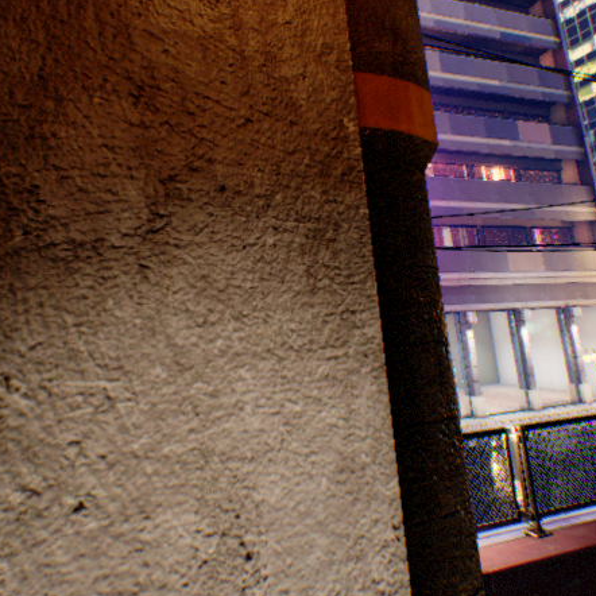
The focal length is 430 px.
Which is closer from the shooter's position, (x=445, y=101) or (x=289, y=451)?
(x=289, y=451)

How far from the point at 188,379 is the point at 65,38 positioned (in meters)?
1.35

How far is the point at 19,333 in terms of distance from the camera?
133cm

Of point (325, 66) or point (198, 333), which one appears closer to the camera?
point (198, 333)

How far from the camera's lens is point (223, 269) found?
160cm

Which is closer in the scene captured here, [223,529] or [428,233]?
[223,529]

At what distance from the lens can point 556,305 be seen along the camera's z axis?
2083 cm

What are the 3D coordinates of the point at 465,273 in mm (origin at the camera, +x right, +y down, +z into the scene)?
(6998, -1180, 18918)

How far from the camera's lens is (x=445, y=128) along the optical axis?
19.4 m

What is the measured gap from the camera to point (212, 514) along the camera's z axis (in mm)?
1516

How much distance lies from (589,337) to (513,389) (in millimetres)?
4876

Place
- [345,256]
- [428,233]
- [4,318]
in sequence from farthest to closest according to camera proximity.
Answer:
[428,233]
[345,256]
[4,318]

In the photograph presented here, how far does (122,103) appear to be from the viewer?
1.51 m

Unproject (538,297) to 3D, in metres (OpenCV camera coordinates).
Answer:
(10.66, -0.19, 20.51)

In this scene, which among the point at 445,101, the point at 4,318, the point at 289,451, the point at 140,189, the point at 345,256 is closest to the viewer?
the point at 4,318

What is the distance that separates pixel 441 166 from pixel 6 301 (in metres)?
22.4

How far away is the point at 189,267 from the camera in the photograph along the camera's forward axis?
1.56 meters

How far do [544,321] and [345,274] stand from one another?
27134 millimetres

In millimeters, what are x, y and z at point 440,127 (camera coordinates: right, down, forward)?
(6388, -7787, 19350)

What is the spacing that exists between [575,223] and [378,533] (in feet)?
86.2

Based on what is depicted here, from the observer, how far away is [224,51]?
1687 millimetres

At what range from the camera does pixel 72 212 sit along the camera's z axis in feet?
4.65

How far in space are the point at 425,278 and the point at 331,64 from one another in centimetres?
123
